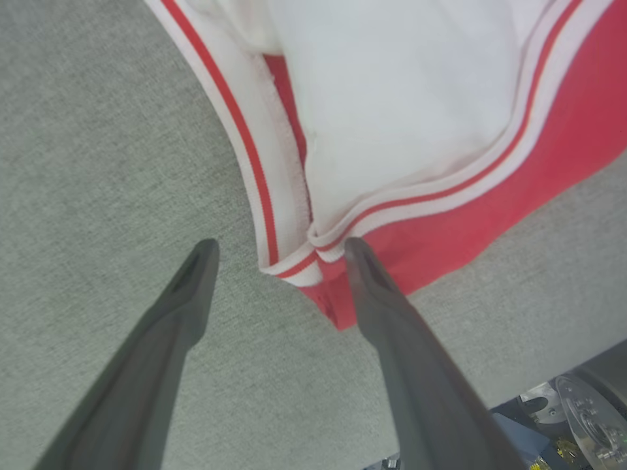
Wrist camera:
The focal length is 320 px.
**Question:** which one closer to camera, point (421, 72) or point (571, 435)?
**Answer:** Point (421, 72)

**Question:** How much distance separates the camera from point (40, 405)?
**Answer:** 144mm

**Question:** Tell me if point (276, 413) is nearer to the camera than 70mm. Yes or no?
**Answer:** No

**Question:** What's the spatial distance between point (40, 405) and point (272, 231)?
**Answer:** 146mm

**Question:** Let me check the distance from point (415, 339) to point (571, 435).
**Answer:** 564mm

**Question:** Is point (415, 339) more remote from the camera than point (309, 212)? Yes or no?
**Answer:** No

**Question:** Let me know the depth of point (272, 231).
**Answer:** 122mm

